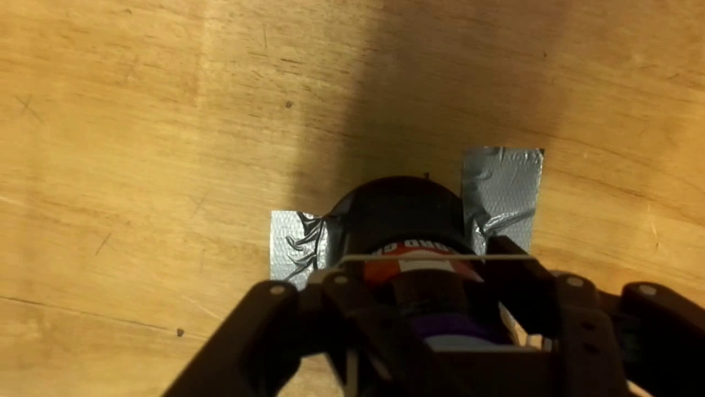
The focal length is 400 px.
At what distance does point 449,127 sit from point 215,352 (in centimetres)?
19.0

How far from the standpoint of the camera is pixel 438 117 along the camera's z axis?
239mm

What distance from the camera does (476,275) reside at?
153 mm

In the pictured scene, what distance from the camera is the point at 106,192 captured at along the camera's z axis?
0.822ft

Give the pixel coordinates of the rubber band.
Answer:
[418, 257]

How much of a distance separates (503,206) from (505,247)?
10.7 centimetres

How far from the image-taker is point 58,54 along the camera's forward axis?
0.747 feet

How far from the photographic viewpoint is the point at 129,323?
27.6cm

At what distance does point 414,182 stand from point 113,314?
0.220 metres

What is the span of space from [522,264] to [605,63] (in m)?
0.161

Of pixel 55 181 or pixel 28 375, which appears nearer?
pixel 55 181

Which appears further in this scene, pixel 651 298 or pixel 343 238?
pixel 343 238

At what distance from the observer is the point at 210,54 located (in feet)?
0.748

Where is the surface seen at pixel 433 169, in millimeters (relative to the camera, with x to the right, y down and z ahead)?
(48, -19, 247)

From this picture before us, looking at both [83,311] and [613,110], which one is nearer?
[613,110]

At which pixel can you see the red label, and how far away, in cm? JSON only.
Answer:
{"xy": [380, 270], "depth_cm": 15.5}

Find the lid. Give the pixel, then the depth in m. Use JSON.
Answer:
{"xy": [454, 326], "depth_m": 0.124}

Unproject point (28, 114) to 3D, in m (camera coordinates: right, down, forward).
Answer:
(-0.192, -0.050, 0.238)

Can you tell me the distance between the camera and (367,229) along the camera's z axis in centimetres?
20.5

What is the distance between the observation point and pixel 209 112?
0.777 feet
